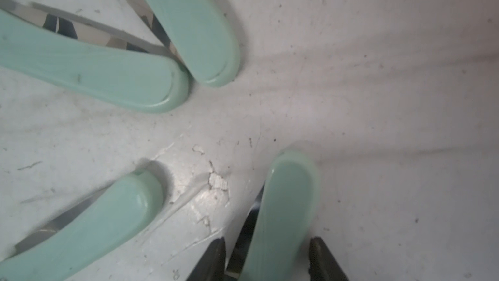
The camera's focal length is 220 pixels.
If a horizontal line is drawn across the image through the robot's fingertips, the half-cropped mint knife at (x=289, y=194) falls above it.
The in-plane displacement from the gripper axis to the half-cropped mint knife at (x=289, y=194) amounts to 0.008 m to the right and 0.025 m up.
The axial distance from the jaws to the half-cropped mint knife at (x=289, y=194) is 0.005 m.
